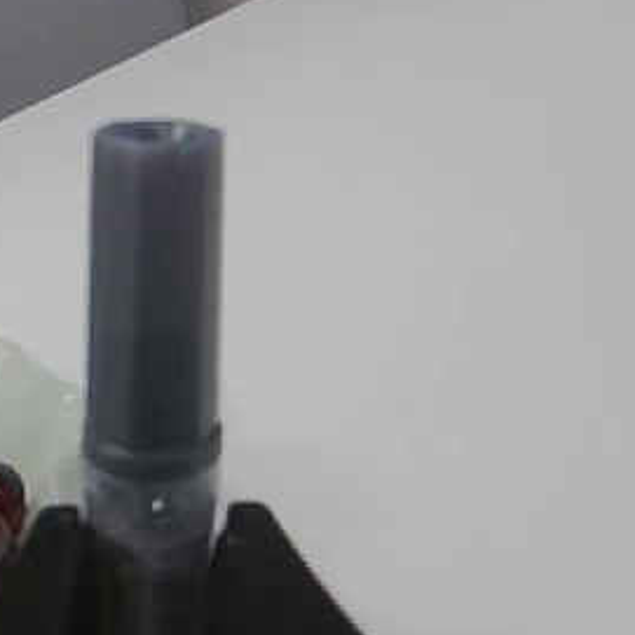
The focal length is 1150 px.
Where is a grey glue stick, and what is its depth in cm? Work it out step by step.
Pixel: (153, 294)
Edges: (80, 510), (216, 514)
Size in pixels = √((216 - 80)² + (514 - 510)²) = 136 px
Physical size ≈ 1.3 cm
Distance from the camera = focal length × physical size / size in pixels = 1150 × 1.3 / 136 = 11.0 cm
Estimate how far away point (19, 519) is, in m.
0.370
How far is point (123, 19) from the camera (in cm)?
128.1
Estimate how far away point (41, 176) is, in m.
0.706
